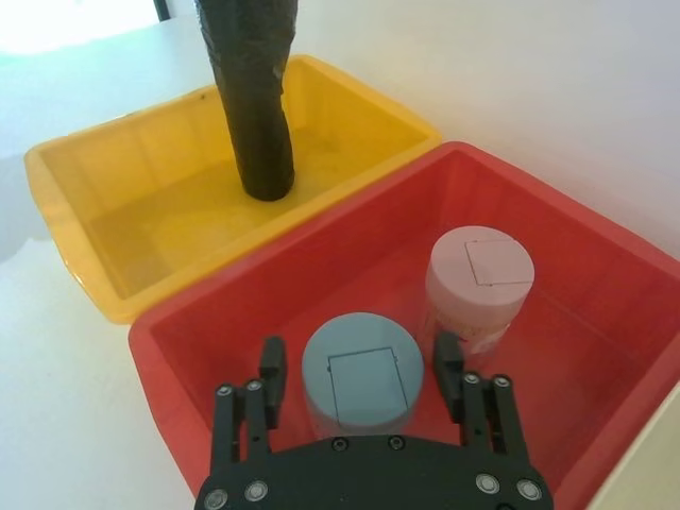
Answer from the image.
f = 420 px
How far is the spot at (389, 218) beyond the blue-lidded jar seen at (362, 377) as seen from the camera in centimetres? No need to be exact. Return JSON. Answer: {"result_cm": 11}
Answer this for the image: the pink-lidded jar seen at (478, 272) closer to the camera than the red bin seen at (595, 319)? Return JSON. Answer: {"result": true}
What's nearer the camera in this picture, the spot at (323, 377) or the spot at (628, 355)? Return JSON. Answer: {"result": "spot at (323, 377)"}
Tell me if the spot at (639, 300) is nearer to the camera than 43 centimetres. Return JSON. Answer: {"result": true}
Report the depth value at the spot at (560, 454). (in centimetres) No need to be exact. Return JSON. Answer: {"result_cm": 22}
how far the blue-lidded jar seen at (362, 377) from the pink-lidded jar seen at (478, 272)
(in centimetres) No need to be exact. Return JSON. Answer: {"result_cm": 7}
